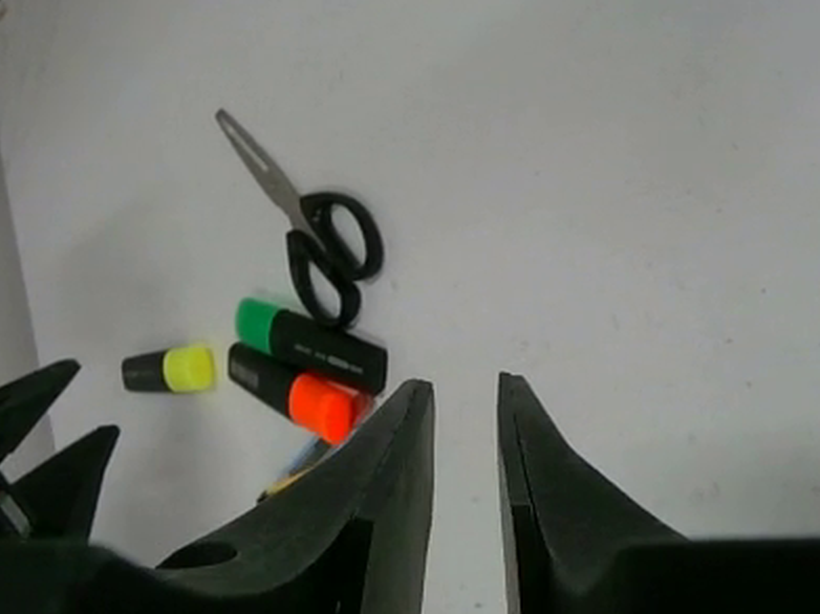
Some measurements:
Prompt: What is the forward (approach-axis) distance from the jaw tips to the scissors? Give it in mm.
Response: About 194 mm

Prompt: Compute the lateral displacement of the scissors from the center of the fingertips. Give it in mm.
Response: 81 mm left

